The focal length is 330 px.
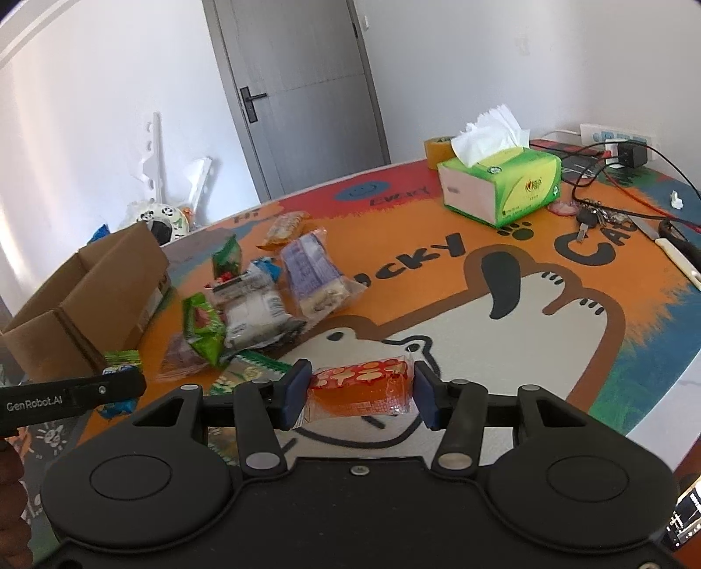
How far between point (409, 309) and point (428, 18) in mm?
1264

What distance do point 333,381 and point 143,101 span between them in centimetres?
212.8

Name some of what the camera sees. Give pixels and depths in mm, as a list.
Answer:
- orange snack (362,385): 120 mm

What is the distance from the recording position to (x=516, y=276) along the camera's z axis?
0.26 meters

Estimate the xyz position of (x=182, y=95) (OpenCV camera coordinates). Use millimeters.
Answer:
(-1043, -1130, 1450)

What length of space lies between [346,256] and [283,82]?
1.78 meters

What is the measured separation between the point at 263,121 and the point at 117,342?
1.82m

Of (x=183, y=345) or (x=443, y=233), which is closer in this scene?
(x=183, y=345)

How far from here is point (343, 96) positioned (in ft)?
5.75

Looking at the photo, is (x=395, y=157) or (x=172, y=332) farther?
(x=395, y=157)

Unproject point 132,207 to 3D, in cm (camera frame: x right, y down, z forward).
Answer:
(-125.7, -44.7, 143.2)

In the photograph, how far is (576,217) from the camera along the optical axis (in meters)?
0.30

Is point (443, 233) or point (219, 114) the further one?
point (219, 114)

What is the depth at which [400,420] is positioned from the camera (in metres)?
0.17

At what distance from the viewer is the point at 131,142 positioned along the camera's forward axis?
1.47 meters

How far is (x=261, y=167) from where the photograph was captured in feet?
6.03

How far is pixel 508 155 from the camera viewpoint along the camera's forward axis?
0.32 meters

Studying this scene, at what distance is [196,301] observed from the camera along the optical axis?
0.23 metres
